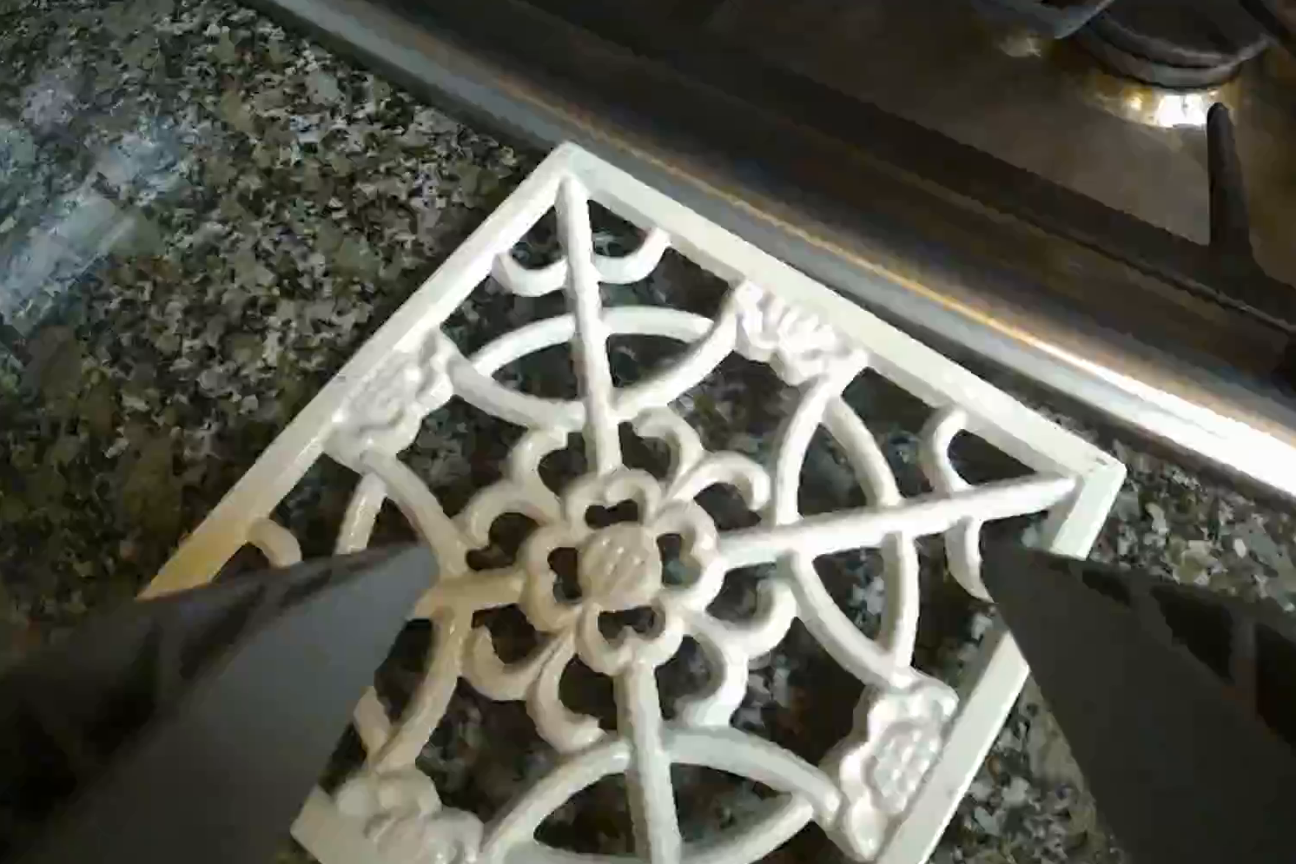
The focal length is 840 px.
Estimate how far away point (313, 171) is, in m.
0.256
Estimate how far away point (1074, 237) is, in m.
0.210
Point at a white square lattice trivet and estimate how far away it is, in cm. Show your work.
Location: (618, 590)
Opposite edges: (310, 402), (939, 835)
Size in pixels = sqrt((939 - 310)^2 + (835 - 402)^2) = 764 px
Actual size: about 17.1 cm
Depth = focal length * actual size / size in pixels = 840 * 17.1 / 764 = 18.8 cm
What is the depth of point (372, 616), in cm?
10.0
